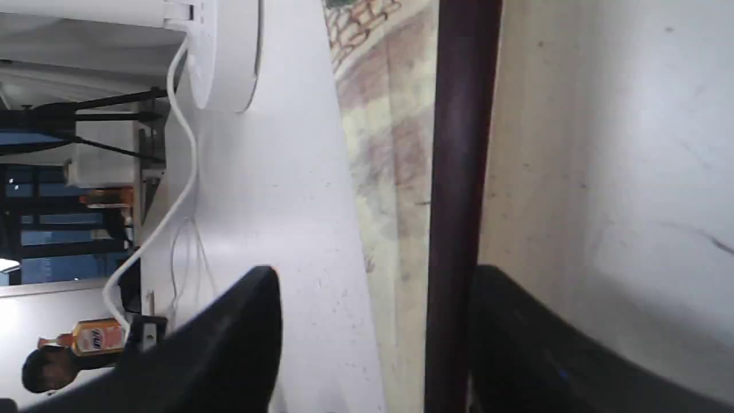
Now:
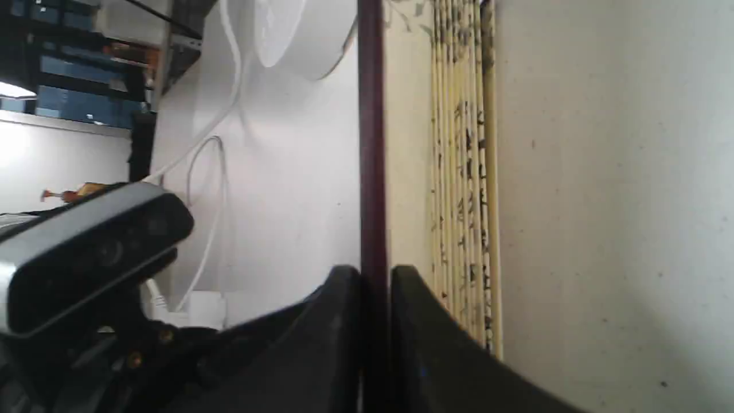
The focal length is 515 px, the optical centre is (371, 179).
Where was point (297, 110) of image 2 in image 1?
[231, 140]
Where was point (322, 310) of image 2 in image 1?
on the gripper
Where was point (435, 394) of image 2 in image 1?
on the gripper
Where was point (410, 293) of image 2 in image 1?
on the gripper
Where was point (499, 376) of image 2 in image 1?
on the gripper
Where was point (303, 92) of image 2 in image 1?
[232, 122]
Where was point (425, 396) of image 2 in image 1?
on the gripper
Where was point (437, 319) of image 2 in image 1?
on the gripper
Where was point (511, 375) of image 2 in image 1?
on the gripper
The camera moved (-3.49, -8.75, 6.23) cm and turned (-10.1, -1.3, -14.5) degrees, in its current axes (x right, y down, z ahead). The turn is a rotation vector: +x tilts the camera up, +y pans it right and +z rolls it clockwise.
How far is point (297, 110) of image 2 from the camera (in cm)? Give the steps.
Same point in image 1: (231, 140)
Lens distortion: small
Without the rotation = (231, 140) rotated by (10.1, 1.3, 14.5) degrees = (265, 14)
Disparity in y = 14 − 110 = -96 px
Pixels from centre = 14 − 179 = -165 px
Depth = (focal length × move down − pixels from centre × move ahead) ÷ disparity = (515 × (-8.75) − (-165) × 6.23) ÷ (-96) = (-4506.25 − (-1027.95)) ÷ (-96) = -3478.3 ÷ (-96) = 36.2 cm
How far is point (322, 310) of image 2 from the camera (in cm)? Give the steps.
Same point in image 1: it moves with the camera, so can't triangulate
Depth by eye ≈ 9.1 cm
